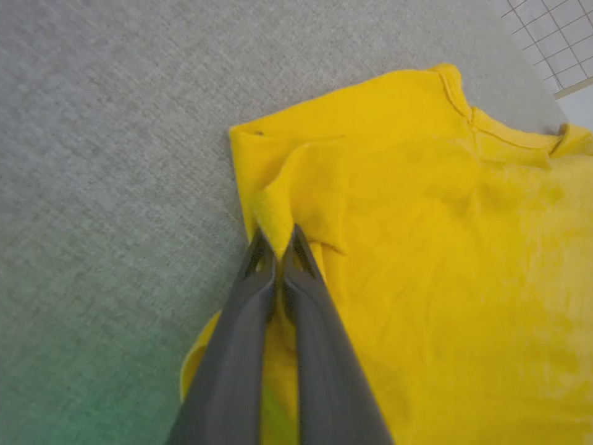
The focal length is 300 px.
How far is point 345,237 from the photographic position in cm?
11.3

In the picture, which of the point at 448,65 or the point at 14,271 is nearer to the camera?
the point at 14,271

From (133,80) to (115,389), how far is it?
8.7cm

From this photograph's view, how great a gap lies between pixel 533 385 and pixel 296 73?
0.628 feet

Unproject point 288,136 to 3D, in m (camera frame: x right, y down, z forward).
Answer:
(-0.003, -0.031, 0.106)

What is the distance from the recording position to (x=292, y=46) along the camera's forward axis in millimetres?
113

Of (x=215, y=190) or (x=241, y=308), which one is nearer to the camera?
(x=241, y=308)

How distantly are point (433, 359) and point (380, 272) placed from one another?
0.045m

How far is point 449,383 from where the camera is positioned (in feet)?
0.437

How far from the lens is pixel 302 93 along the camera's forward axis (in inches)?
4.40

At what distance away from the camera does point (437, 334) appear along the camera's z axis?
13.3cm

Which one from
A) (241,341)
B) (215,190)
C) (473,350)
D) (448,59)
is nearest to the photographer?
(241,341)

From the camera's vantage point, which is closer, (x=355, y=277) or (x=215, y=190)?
(x=215, y=190)

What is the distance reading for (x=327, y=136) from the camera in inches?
4.52

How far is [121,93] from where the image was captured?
0.264ft

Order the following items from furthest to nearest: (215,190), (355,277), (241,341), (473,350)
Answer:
(473,350) > (355,277) > (215,190) > (241,341)

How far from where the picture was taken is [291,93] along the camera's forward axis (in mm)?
109

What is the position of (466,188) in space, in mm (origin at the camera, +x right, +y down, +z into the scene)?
(78, -16, 145)

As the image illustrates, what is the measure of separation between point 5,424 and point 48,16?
10.7cm

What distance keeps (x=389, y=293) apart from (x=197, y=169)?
0.086 m

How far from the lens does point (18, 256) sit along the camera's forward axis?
6.6cm

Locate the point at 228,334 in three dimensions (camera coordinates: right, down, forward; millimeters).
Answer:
(-15, 24, 64)

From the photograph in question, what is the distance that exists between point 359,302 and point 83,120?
107 millimetres
